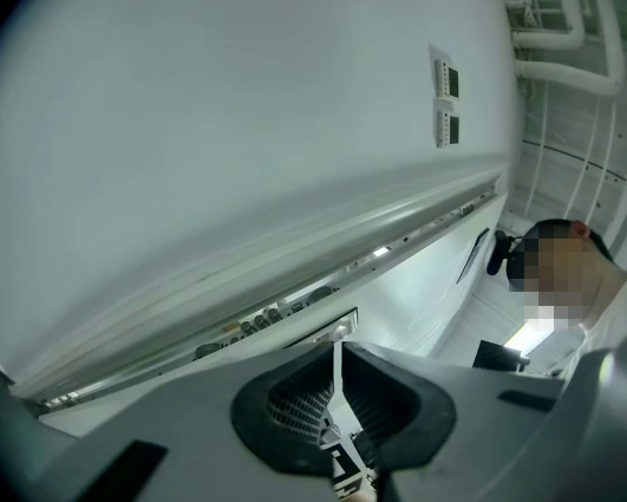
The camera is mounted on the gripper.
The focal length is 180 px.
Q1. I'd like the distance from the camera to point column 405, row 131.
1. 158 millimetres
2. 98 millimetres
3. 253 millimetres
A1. 3

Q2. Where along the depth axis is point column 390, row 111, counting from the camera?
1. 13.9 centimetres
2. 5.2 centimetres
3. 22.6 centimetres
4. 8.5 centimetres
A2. 3

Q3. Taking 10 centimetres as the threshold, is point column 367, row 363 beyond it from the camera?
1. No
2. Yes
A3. 1

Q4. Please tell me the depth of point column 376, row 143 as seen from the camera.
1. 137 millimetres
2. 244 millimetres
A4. 2

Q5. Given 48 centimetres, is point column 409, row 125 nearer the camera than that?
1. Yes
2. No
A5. 1

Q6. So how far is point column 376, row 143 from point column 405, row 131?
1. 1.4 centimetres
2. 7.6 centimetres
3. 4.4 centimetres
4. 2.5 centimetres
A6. 2

